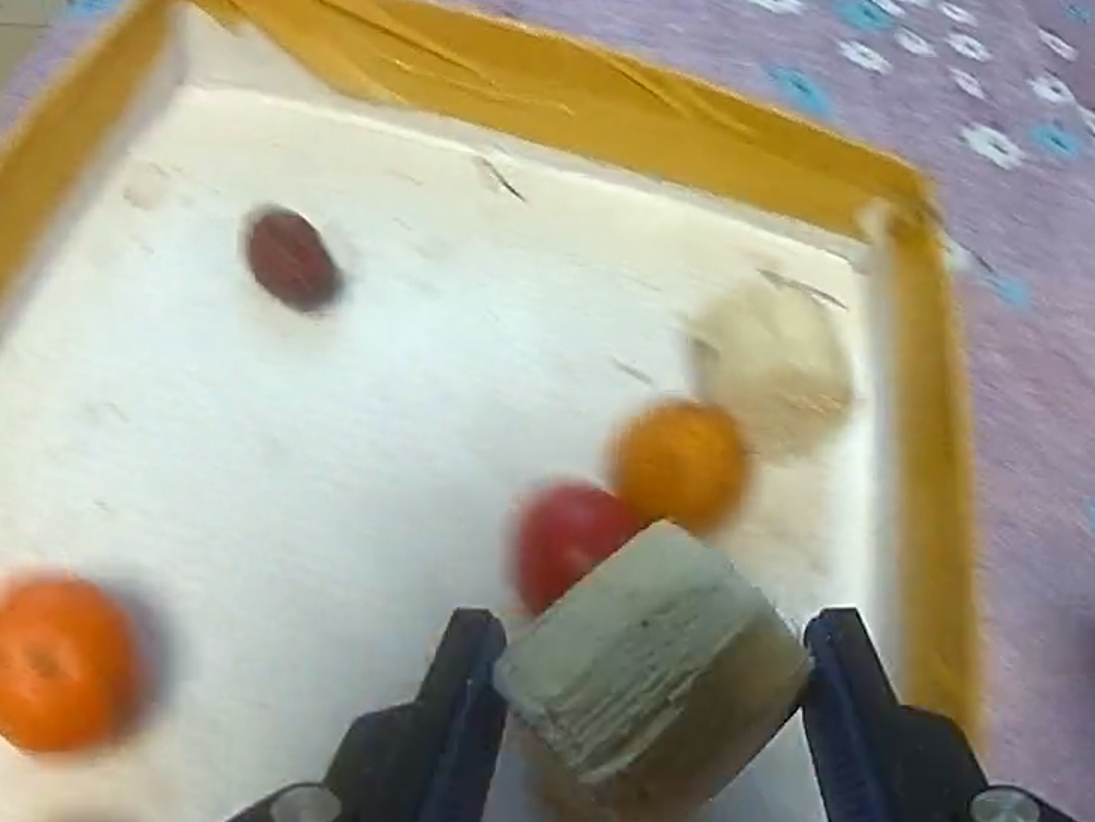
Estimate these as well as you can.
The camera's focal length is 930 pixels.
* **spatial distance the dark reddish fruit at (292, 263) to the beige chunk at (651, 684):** 15cm
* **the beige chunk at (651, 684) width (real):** 3cm
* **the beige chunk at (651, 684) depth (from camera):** 10cm
